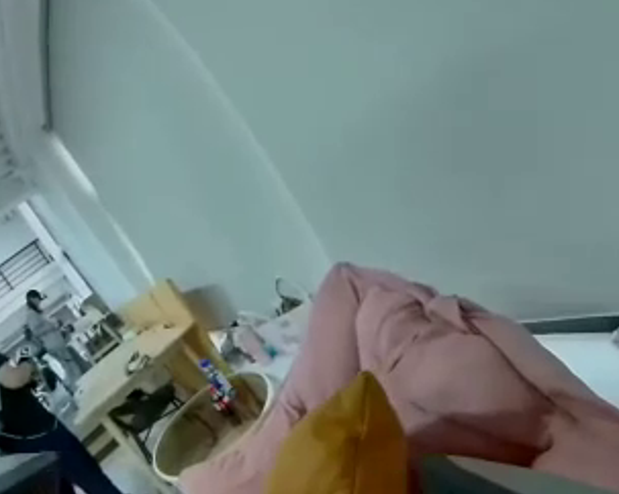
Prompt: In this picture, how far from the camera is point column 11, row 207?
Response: It's roughly 210.4 cm from the lens.

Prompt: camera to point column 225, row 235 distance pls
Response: Roughly 126.8 cm from the viewpoint.

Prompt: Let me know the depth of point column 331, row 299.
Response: It's 58.6 cm away.

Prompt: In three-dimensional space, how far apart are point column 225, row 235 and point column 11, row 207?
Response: I'd say 256.5 cm.

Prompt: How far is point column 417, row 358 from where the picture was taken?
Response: 33.3 cm.

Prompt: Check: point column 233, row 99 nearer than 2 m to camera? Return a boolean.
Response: True

